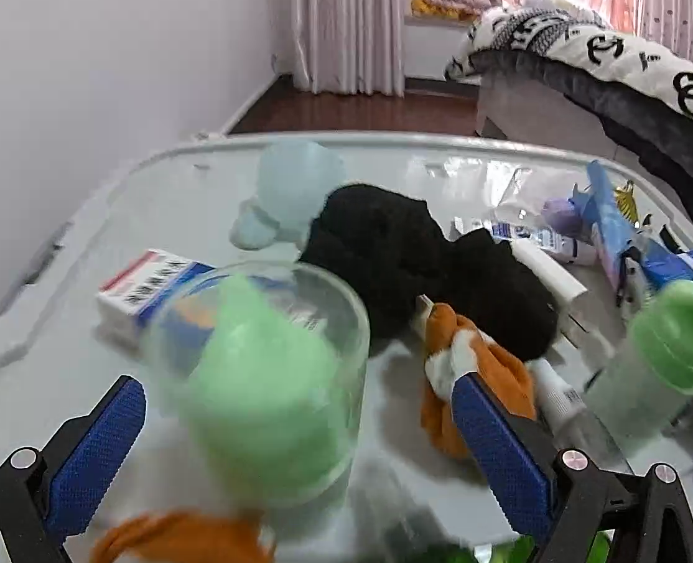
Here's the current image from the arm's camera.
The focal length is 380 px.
### How far do you reckon the surface at (259, 5) is from the surface at (459, 7)? [cm] Just the number.
105.5

### Find the worktop. Give the pixel, then the depth in cm. Write "None" for anything that's not in the picture.
(5, 368), 15.4 centimetres

### Find an orange sock and give the pixel. Write "None" for anything that's not in the picture.
(507, 381)

### What's the range from the camera to the surface at (270, 127)? [cm] Just the number.
149.5

